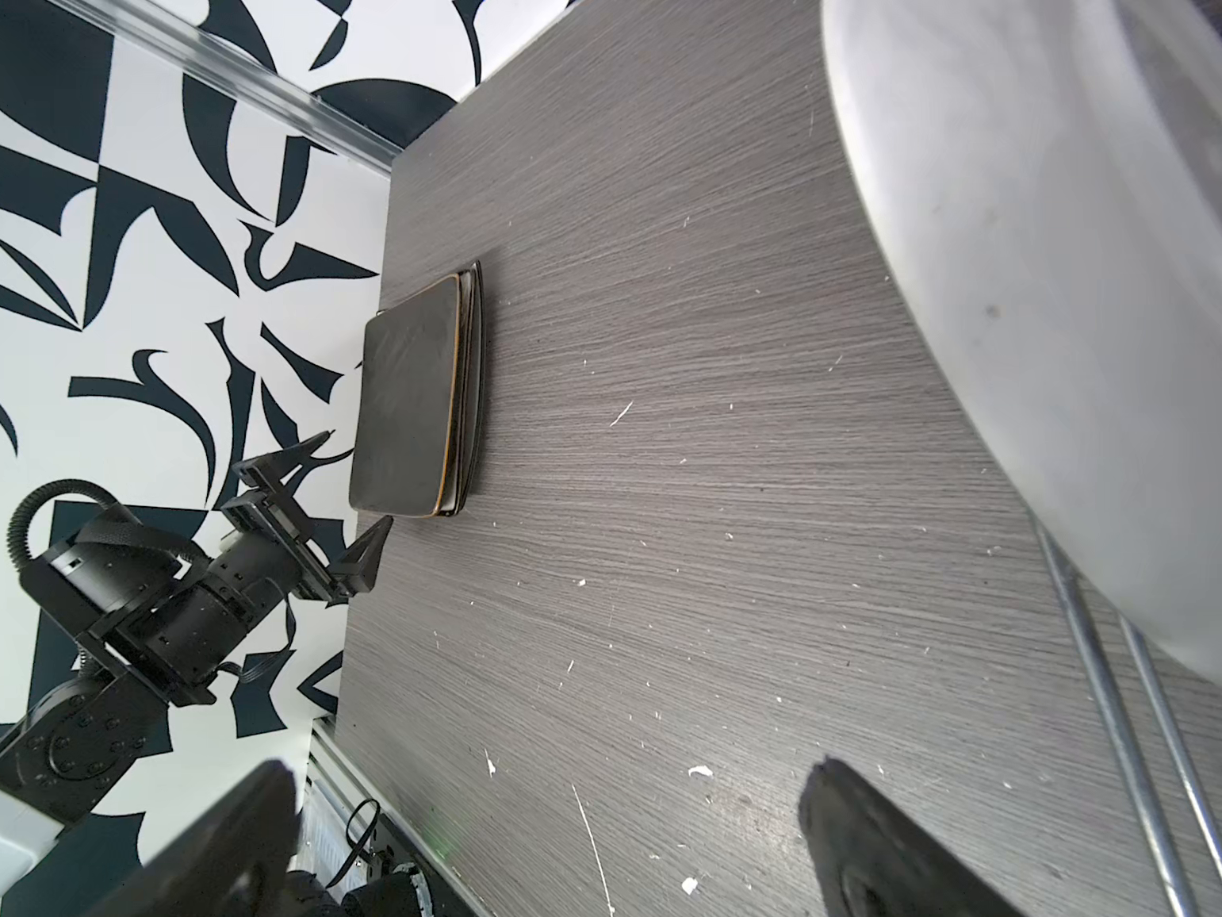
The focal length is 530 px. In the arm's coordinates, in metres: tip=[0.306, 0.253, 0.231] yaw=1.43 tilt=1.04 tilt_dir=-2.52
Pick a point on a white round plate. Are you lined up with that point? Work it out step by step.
White round plate: at (1112, 330)
Spot straight below the gripper: (547, 786)
Gap right in the image ≈ 0.078 m
Gap up in the image ≈ 0.069 m
Image right, in the arm's axes = (cos(yaw), sin(yaw)) = (cos(1.43), sin(1.43)) = (0.140, 0.990)
Image up, in the arm's axes = (-sin(yaw), cos(yaw)) = (-0.990, 0.140)
Move = gap right × image right + gap up × image up = 0.078 × (0.140, 0.990) + 0.069 × (-0.990, 0.140) = (-0.057, 0.087) m
Target = tip + move = (0.306, 0.253) + (-0.057, 0.087) = (0.249, 0.340) m
Length of the move = √((-0.057)² + 0.087²) = 0.104 m
Lined up (within 0.02 m)? 0.104 ≥ 0.02, so no
